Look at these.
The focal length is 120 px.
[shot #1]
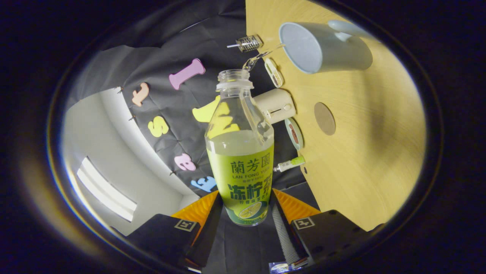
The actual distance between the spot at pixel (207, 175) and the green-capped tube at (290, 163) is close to 88.2 cm.
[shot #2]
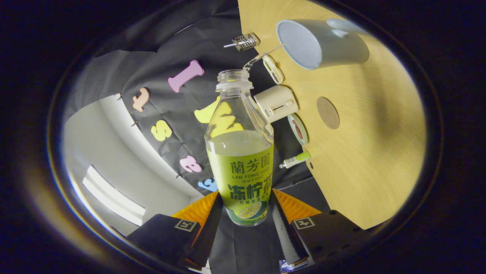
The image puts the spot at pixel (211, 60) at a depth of 60.5 cm.
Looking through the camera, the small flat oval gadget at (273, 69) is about 43.6 cm away.
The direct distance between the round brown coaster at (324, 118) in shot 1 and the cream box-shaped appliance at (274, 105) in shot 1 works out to 20.8 cm.
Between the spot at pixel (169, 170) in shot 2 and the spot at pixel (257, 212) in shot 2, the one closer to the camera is the spot at pixel (257, 212) in shot 2.
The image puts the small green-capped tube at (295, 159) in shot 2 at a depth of 67.6 cm.
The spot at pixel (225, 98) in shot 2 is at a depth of 9.4 cm.
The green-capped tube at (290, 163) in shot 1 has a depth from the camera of 67.4 cm.
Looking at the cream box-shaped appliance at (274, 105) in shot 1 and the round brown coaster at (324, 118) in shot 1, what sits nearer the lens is the round brown coaster.
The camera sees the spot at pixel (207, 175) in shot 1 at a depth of 118.1 cm.
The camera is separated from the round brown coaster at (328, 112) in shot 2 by 29.1 cm.
